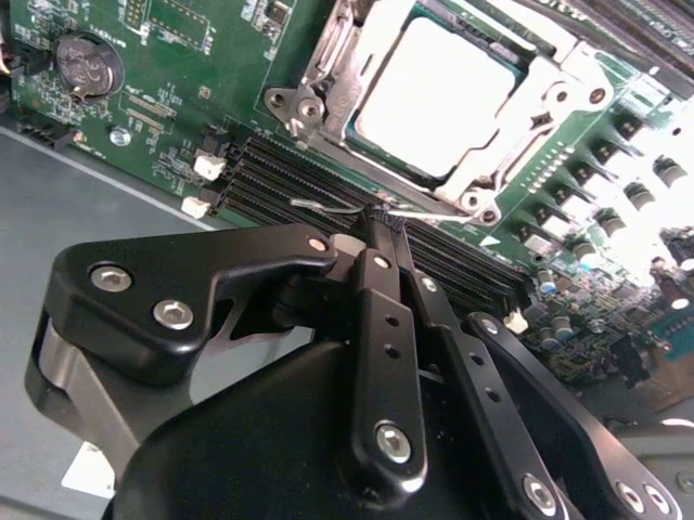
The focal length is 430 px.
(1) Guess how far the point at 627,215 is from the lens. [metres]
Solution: 0.165 m.
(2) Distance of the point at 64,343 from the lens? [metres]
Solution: 0.071 m.
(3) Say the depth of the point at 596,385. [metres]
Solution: 0.225 m.
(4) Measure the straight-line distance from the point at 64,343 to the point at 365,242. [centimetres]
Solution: 8.7 cm.
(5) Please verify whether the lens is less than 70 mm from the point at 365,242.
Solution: No.
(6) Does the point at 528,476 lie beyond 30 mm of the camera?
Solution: Yes.
